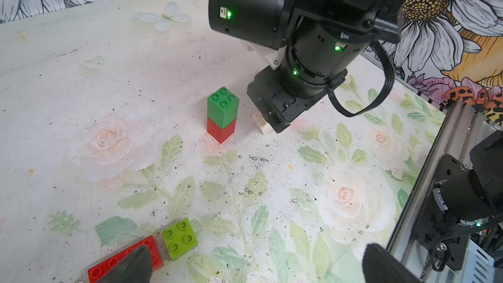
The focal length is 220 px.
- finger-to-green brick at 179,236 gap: 7 inches.
